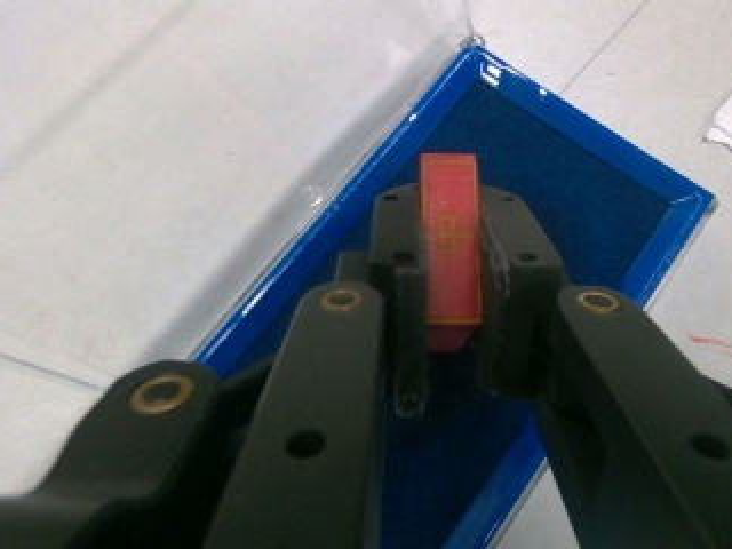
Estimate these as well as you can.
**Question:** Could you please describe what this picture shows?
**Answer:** A black robotic gripper is holding a small red block with gold markings over an open blue box on a pale surface.

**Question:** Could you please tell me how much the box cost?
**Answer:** Sorry, the photo can't show its price.

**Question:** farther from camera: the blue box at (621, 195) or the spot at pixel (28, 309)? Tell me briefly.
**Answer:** the spot at pixel (28, 309)

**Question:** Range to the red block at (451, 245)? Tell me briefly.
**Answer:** I'd estimate 102 millimetres.

